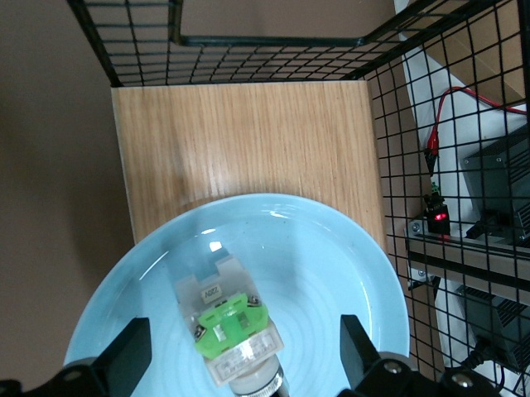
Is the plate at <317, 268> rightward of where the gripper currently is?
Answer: yes
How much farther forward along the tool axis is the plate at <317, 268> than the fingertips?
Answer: Looks like 3.1 cm.
